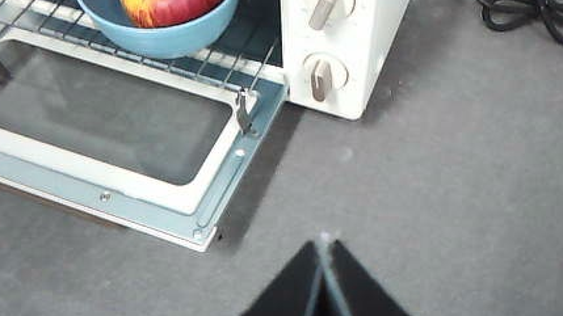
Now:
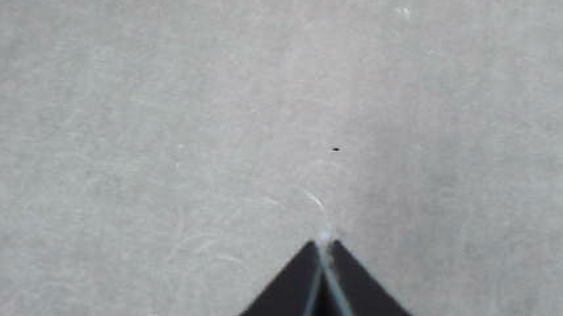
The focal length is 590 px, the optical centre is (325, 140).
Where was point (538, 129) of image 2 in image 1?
out of view
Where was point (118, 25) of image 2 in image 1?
[331, 203]
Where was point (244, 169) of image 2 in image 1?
out of view
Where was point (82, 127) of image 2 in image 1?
hidden
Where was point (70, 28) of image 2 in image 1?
[291, 204]
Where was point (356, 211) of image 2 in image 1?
out of view
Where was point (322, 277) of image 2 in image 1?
on the gripper
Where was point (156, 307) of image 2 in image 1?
out of view
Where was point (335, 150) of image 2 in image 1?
out of view
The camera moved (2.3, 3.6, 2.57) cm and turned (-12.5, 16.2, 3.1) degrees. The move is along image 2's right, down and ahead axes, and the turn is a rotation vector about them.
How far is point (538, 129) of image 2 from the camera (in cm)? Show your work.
Match in image 1: out of view, so can't triangulate
Depth ≈ 50.2 cm
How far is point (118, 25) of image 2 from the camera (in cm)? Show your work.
Match in image 1: (331, 203)
Lens distortion: small
Without the rotation = (331, 203) rotated by (12.5, -16.2, -3.1) degrees = (159, 77)
Shift in y = 77 - 25 = 52 px
Pixels from centre = 77 - 140 = -63 px
Depth = (focal length · move down - pixels from centre · move ahead) / shift = (590 · 3.6 - (-63) · 2.57) / 52 = (2124 - (-161.91)) / 52 = 2285.91 / 52 = 44.0 cm
